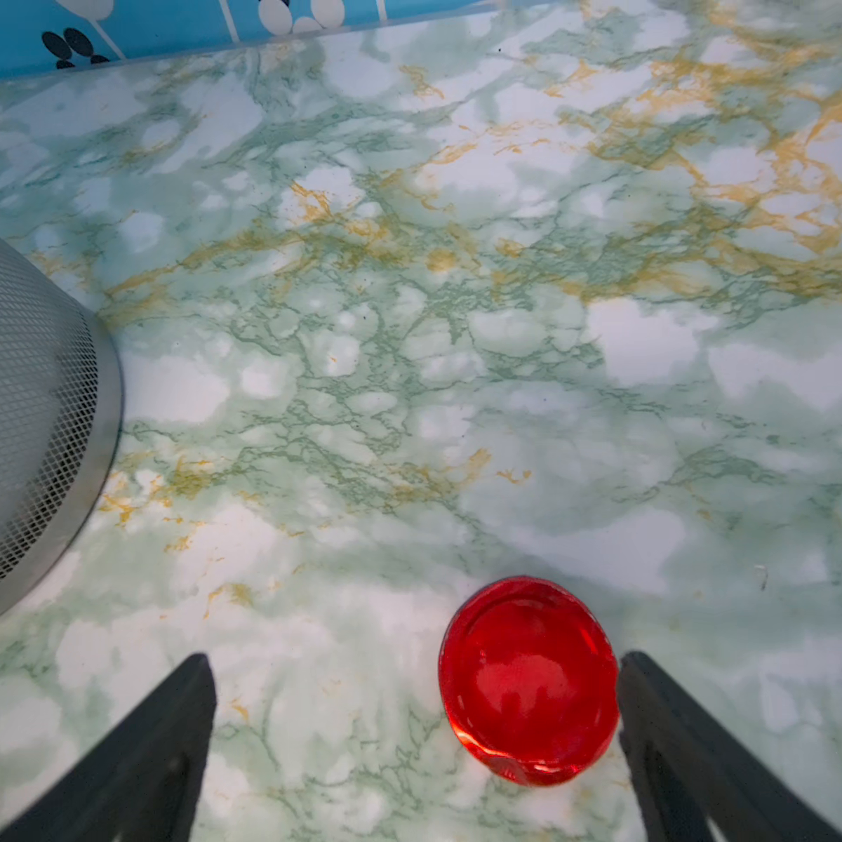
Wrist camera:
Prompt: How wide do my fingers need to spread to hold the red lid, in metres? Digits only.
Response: 0.060

